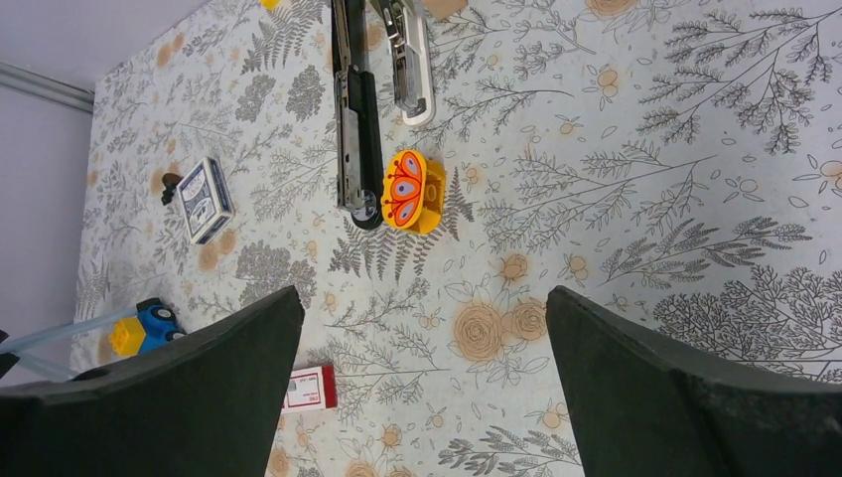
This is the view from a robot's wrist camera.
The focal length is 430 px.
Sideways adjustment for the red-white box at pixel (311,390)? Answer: left 10.1 cm
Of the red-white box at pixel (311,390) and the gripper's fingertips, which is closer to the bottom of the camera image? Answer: the red-white box at pixel (311,390)
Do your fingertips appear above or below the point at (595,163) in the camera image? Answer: below
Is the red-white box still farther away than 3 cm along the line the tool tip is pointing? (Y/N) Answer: Y
